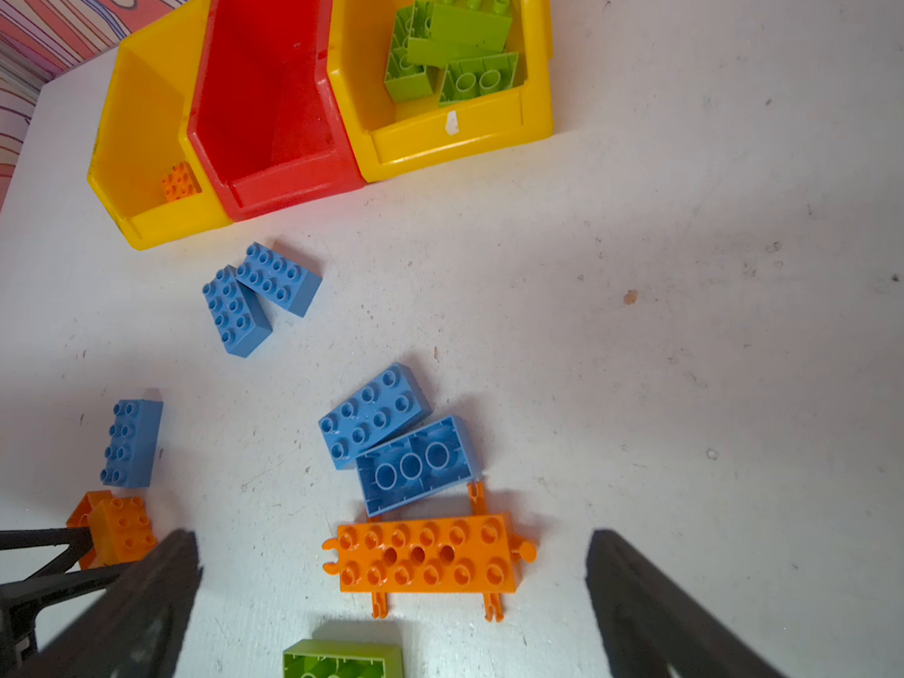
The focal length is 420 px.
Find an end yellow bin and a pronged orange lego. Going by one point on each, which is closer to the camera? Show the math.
End yellow bin: pixel (142, 142), depth ≈ 39.8 cm
Pronged orange lego: pixel (429, 556), depth ≈ 21.5 cm
Comparison: 21.5 < 39.8
Closer: pronged orange lego
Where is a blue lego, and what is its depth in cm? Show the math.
Pixel: (388, 405)
Edges: (327, 445), (417, 385)
Span in the image = sqrt((417 - 327)^2 + (445 - 385)^2) = 108 px
Physical span ≈ 6.6 cm
Depth = focal length * physical span / span in the image = 420 * 6.6 / 108 = 25.7 cm
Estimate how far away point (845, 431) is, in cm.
17.8
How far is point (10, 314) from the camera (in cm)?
50.5
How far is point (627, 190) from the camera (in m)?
0.243
